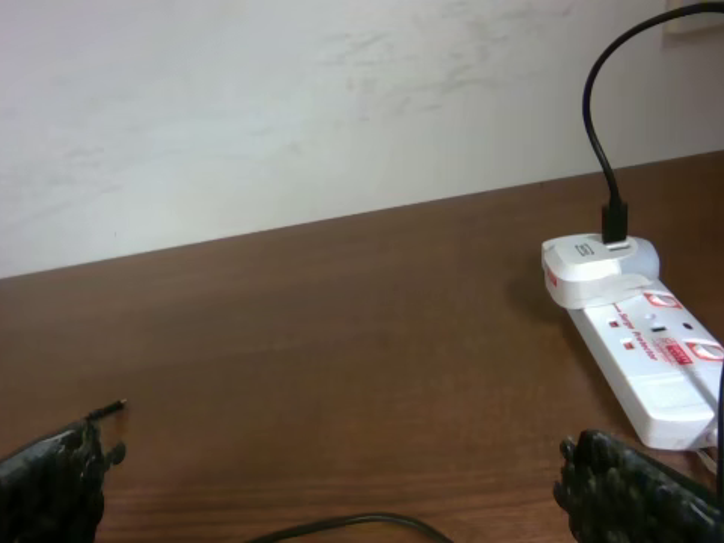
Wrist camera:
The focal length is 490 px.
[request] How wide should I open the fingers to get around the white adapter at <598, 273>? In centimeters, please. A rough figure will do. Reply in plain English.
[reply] Close to 5 cm.
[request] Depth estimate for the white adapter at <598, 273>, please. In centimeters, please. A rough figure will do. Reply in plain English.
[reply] It's about 33 cm away.
